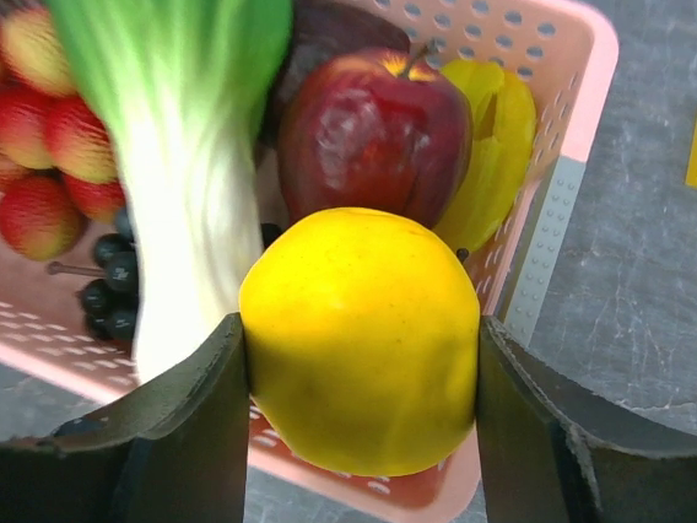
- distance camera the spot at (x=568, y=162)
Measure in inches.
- It's about 7.7 in away.
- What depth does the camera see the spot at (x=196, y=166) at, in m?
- 0.184 m, roughly.
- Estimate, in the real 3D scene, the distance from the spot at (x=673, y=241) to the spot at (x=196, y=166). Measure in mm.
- 241 mm or so.
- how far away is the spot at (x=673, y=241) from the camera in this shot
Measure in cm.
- Close to 27.1 cm.
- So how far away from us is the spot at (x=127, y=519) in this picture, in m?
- The depth is 0.057 m.
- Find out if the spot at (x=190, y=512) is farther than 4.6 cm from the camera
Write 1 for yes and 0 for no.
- 1
